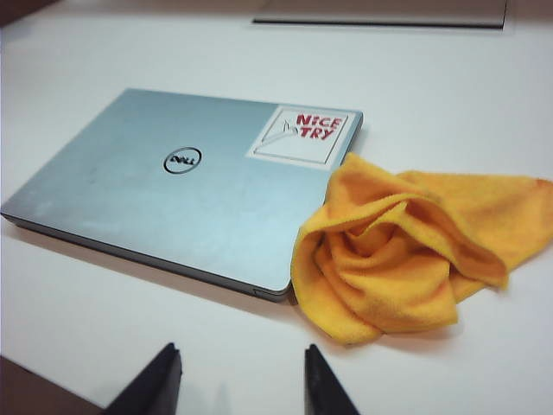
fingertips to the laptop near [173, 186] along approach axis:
27.4 centimetres
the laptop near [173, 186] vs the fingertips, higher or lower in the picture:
higher
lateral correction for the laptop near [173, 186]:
left
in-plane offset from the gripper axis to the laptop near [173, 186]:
left by 10.3 centimetres, down by 10.3 centimetres
